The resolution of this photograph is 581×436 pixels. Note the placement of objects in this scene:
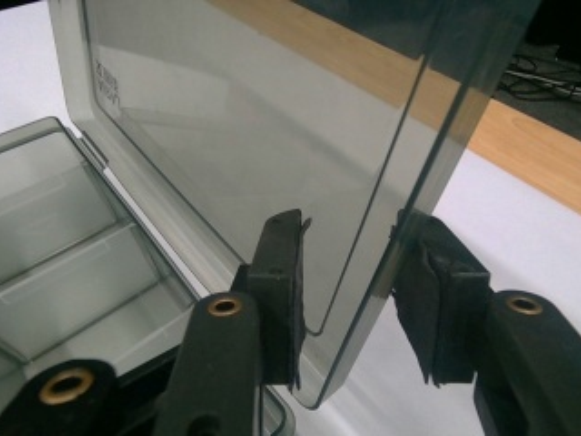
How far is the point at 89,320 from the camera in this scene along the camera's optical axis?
0.568 ft

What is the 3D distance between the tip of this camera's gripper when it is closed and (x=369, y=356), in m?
0.074

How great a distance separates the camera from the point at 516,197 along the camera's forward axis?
220 millimetres

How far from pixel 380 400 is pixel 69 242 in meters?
0.164

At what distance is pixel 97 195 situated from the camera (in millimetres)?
194

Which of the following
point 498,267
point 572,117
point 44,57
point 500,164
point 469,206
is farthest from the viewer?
point 572,117

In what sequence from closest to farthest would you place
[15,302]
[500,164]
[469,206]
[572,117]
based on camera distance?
1. [15,302]
2. [469,206]
3. [500,164]
4. [572,117]

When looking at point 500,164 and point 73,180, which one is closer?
point 73,180

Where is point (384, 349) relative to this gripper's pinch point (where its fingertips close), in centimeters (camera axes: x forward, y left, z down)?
(5.4, -2.4, 4.8)

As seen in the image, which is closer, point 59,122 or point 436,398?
point 436,398

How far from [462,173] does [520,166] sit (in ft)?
0.202

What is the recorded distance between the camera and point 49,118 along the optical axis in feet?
0.674

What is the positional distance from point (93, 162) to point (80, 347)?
3.16 inches

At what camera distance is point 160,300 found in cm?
18.2

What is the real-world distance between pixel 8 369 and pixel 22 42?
31.6cm

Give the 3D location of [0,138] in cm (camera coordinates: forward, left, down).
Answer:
(20.0, 14.1, -3.9)

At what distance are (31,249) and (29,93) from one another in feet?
0.550

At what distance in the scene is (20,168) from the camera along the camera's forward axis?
0.209 metres

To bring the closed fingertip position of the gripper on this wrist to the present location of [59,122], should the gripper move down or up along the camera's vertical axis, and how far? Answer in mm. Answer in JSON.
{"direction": "up", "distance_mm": 57}

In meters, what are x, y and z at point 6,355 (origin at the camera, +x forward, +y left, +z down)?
(0.154, 0.107, 0.052)

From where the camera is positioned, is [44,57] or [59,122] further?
[44,57]

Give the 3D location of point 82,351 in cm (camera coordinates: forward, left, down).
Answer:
(16.8, 8.6, 5.5)

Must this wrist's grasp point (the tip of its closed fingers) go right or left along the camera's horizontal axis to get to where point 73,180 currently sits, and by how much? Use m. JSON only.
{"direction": "left", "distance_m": 0.113}

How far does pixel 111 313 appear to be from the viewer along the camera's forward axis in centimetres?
17.8

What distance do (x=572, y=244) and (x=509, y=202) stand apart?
0.126 feet

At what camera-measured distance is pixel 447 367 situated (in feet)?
0.251

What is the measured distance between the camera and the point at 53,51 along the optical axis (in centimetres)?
34.4
